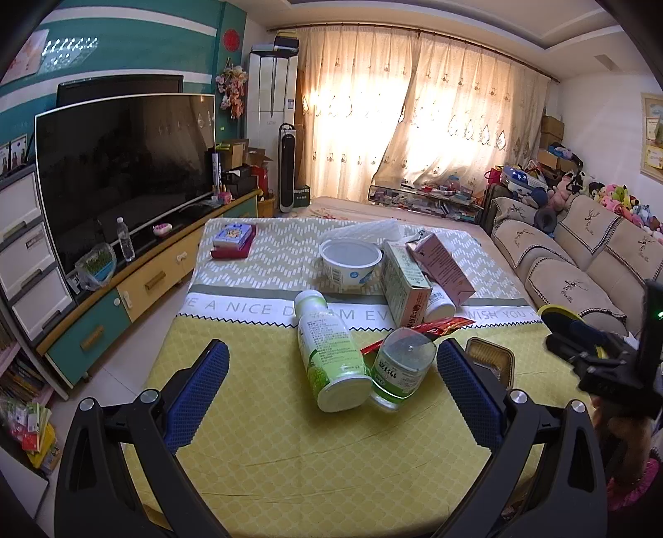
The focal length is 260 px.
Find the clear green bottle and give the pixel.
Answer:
(400, 368)

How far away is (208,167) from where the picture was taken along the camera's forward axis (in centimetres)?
177.0

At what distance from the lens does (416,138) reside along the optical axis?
243.5 cm

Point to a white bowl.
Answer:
(350, 261)

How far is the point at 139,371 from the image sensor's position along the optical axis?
907mm

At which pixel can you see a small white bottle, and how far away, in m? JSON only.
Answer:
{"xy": [441, 304], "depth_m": 0.300}

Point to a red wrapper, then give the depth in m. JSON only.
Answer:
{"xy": [445, 326], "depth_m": 0.220}

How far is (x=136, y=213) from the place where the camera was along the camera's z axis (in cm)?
120.5

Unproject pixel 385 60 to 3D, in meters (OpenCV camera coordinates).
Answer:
(0.612, -2.312, 2.002)

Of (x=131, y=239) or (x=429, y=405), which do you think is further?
(x=131, y=239)

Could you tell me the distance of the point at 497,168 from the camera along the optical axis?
221.5 centimetres

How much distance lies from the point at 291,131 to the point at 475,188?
2.106 meters

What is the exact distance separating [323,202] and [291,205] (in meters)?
0.330

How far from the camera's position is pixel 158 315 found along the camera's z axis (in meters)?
1.210

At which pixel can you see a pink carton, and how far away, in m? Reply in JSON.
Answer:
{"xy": [446, 267], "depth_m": 0.327}

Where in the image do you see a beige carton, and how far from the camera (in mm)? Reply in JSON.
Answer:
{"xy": [404, 286], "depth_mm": 297}

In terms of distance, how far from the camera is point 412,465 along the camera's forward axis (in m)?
0.169

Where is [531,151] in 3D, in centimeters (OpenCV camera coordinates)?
(235.0, -140.6, 198.8)

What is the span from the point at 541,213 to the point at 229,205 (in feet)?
8.695

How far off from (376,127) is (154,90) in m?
2.238

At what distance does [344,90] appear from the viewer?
2.287 m

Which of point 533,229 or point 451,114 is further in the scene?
point 451,114

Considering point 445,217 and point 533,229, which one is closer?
point 533,229
